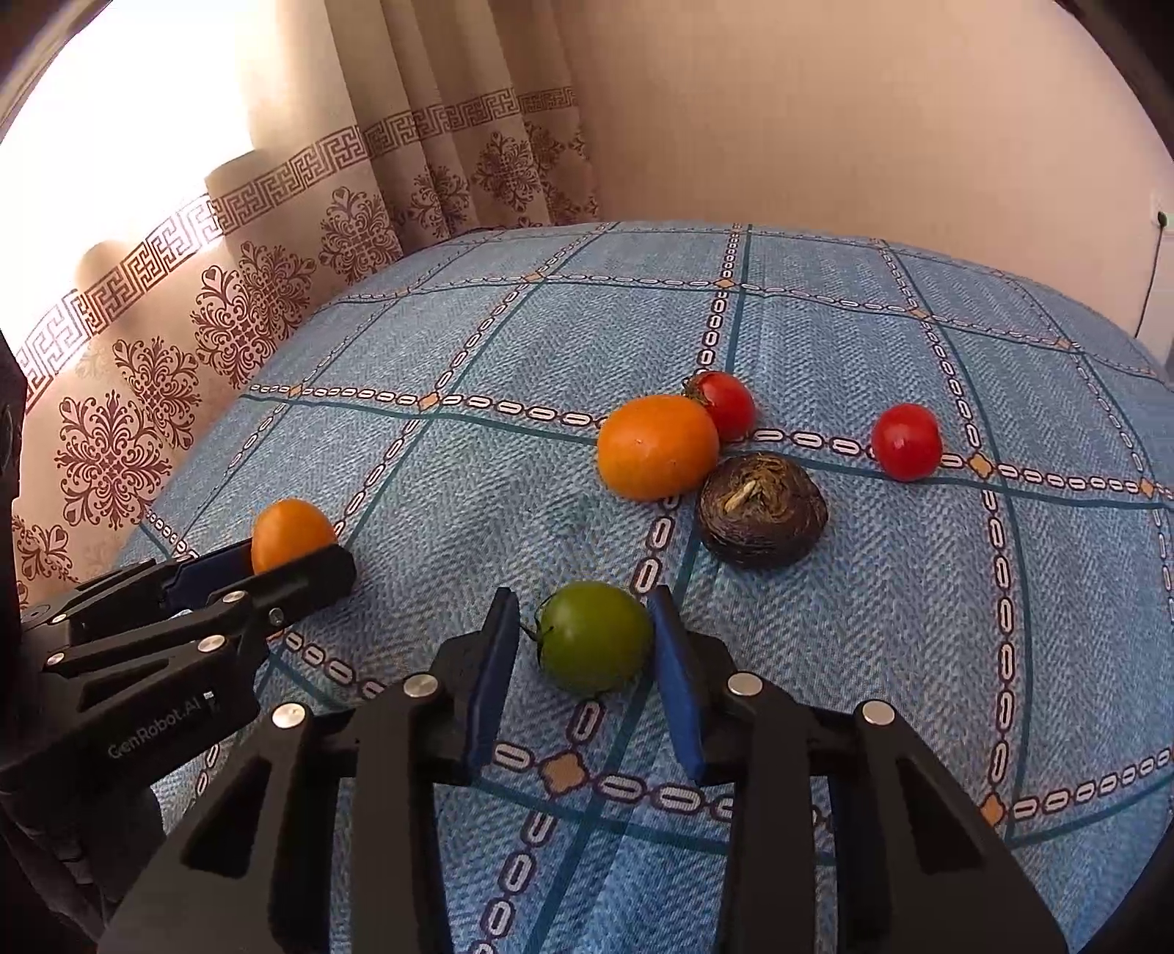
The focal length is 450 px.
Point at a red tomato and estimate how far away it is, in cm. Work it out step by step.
Pixel: (724, 403)
Opposite edges: (705, 371), (748, 435)
Size in the image = sqrt((748 - 705)**2 + (435 - 371)**2) = 77 px
True size ~ 2.8 cm
Depth = focal length * true size / size in the image = 450 * 2.8 / 77 = 16.4 cm
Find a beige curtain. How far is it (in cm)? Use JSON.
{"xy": [243, 294], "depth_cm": 30.2}
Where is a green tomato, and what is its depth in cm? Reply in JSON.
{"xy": [593, 635], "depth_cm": 10.1}
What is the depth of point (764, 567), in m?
0.124
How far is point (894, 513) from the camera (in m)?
0.129
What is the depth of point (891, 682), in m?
0.096
